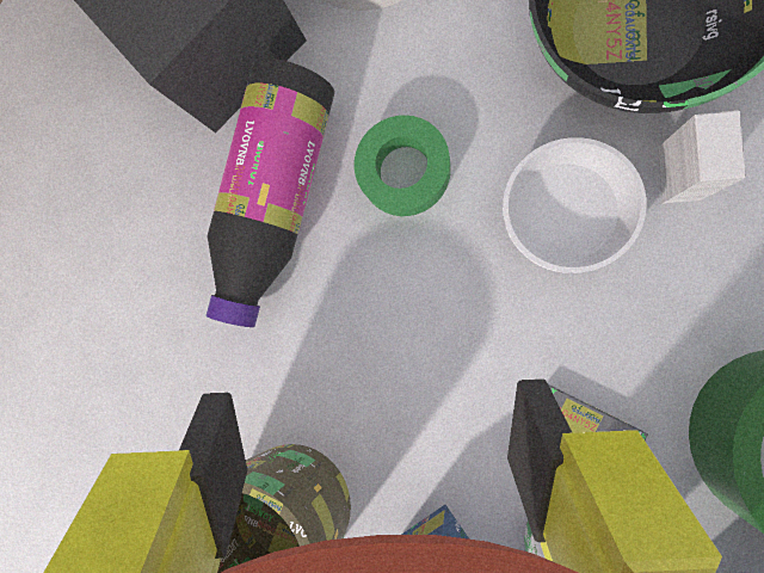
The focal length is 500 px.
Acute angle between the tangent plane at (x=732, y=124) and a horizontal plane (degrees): 0
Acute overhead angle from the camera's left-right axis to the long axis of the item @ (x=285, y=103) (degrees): 75
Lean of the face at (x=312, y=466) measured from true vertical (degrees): 4
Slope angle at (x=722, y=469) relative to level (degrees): 90
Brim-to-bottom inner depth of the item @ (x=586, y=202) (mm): 20
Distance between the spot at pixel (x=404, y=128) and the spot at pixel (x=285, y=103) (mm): 71
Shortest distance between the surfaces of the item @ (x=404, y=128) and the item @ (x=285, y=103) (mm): 22
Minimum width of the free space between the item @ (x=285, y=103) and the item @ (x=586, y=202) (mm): 115
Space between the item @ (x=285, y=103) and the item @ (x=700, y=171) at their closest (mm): 196
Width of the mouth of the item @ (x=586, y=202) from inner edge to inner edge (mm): 71
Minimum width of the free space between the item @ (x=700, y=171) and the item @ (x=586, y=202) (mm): 16
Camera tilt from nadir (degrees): 10
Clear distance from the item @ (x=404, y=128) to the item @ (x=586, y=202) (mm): 35
